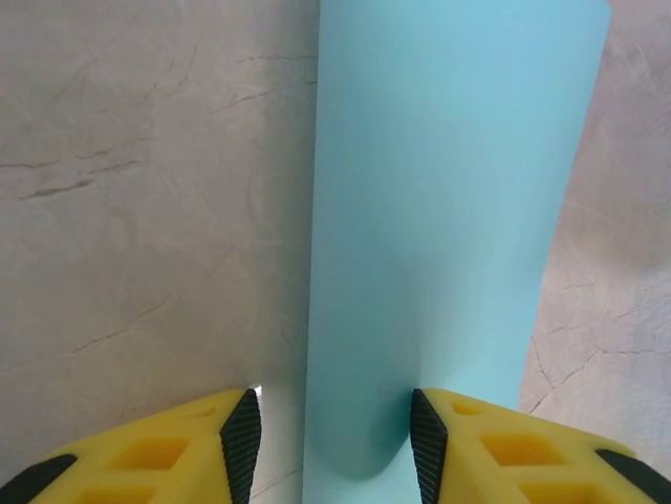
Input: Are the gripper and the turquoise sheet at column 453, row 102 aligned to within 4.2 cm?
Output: no
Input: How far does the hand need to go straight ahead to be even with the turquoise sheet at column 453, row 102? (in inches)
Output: about 1.6 in
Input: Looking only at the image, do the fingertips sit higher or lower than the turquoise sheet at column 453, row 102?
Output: lower
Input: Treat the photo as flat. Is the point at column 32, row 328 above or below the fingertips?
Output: above
